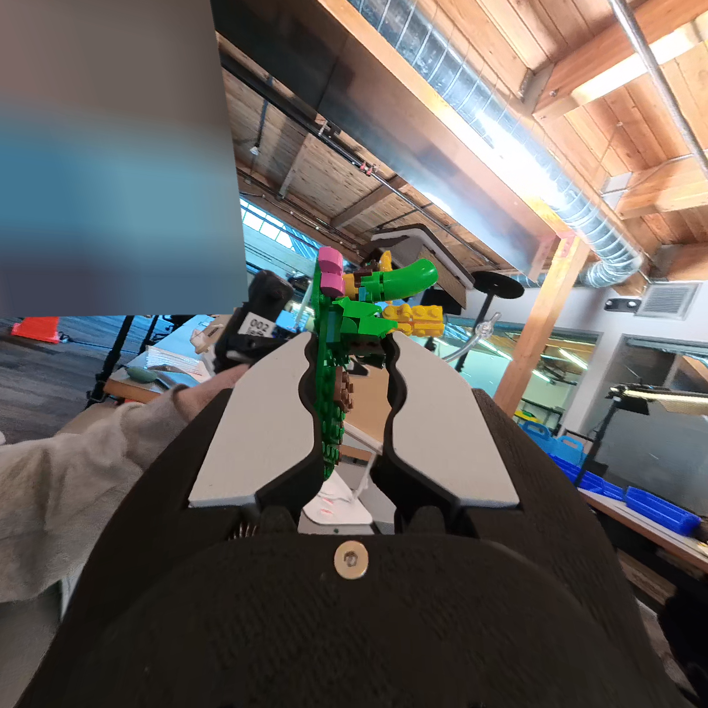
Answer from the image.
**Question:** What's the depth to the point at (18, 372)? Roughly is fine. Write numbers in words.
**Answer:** six feet

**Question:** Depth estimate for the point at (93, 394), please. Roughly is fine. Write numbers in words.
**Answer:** four feet

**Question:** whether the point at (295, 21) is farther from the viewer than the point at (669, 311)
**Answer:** no

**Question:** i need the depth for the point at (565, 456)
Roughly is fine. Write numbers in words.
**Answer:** six feet

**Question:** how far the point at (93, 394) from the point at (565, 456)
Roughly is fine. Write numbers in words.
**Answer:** eight feet

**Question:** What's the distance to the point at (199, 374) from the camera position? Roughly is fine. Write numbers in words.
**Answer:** three feet

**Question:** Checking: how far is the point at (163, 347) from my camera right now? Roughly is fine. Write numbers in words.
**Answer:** four feet

